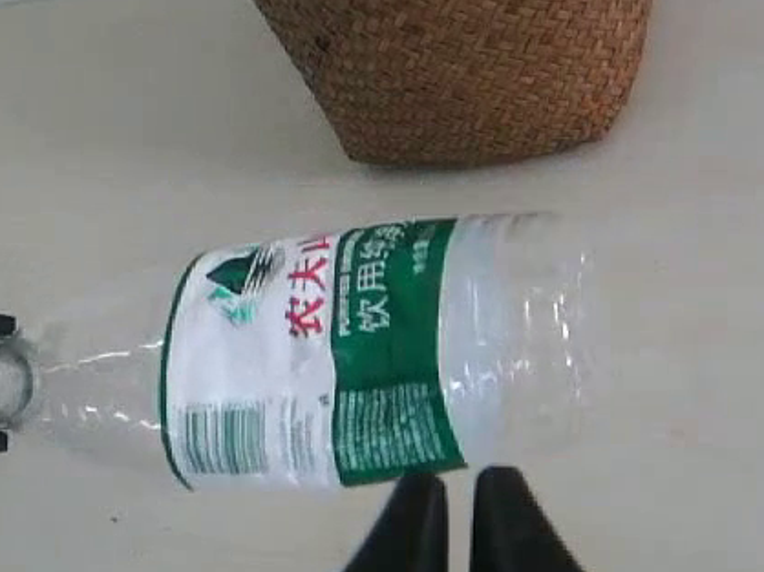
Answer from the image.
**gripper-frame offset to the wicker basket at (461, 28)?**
Right by 0.4 cm; up by 4.2 cm; forward by 32.2 cm

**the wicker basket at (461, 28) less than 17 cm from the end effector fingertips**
No

